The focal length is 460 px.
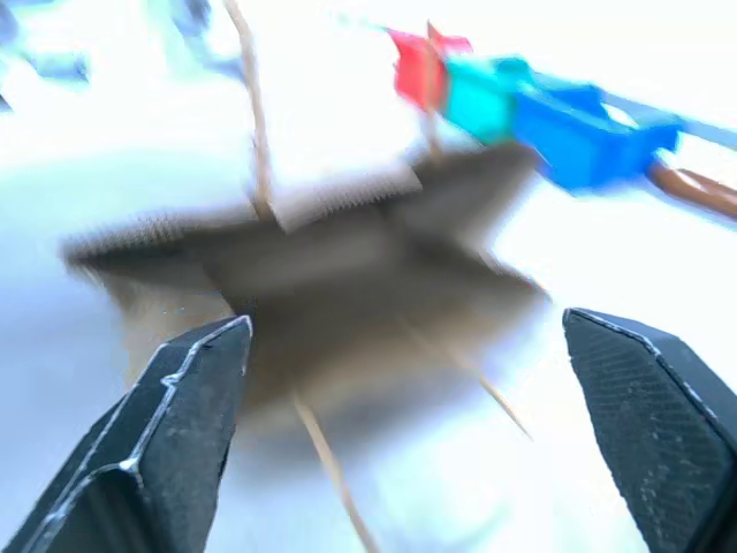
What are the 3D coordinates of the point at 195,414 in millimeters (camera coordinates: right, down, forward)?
(-26, 22, 71)

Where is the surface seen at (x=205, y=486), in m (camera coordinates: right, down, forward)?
(-0.026, 0.034, 0.074)

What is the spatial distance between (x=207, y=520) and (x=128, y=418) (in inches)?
1.04

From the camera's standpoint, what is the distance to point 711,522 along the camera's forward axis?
6.0cm

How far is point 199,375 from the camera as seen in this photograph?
72mm

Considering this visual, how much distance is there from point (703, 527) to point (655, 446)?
0.011 m

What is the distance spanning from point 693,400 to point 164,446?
2.88 inches

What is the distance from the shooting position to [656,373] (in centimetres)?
6.9

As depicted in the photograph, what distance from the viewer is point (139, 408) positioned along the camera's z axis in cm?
6.3

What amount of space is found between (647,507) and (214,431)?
0.074 meters

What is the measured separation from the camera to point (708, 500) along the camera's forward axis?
6.0cm

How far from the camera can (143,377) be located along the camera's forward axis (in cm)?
6.9

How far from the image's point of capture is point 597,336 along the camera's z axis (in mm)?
87

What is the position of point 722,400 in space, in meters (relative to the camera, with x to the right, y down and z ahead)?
(0.050, 0.017, 0.062)

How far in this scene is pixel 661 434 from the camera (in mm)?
68

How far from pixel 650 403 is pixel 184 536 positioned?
74 millimetres

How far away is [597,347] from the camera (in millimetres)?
87

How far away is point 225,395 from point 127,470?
1.07 inches
